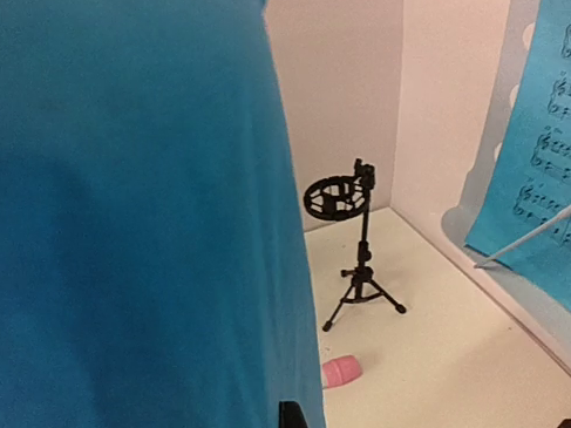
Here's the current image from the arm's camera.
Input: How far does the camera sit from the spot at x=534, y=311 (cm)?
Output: 68.8
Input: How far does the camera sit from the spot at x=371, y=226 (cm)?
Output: 102.0
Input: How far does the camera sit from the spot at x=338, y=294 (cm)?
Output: 82.6
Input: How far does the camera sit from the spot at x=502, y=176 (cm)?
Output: 24.6
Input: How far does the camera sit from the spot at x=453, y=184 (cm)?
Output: 83.9
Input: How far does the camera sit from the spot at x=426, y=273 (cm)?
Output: 86.3
